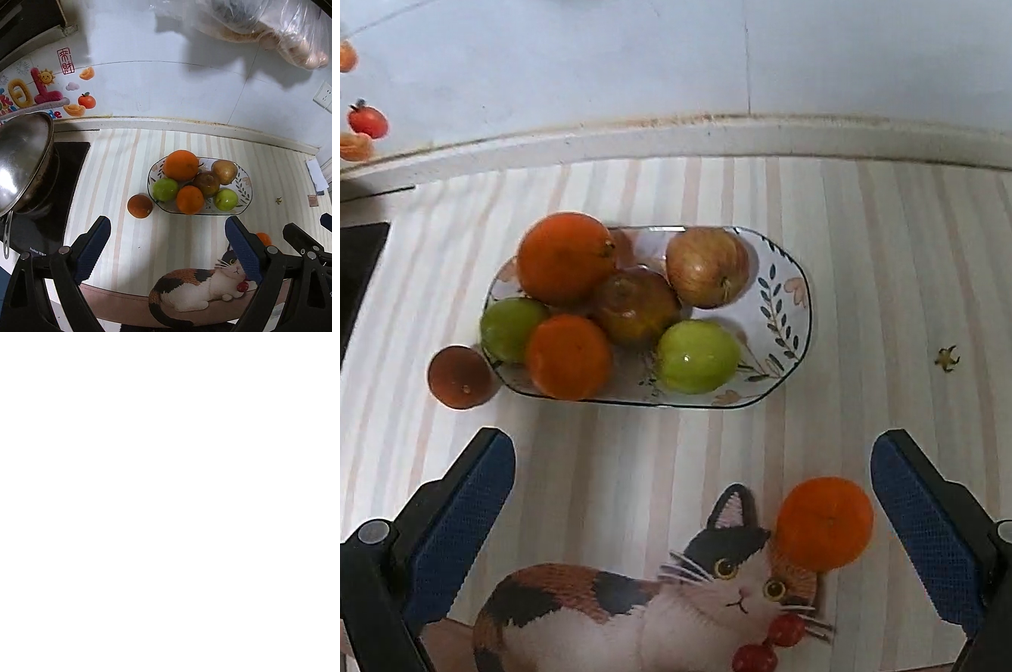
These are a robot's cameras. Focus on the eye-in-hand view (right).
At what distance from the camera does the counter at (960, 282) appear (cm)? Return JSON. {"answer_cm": 37.1}
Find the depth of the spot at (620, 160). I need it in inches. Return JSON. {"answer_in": 19.0}
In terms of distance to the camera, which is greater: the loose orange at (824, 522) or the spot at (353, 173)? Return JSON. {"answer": "spot at (353, 173)"}
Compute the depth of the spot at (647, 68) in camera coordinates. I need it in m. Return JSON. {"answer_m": 0.382}
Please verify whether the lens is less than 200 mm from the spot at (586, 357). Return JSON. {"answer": false}
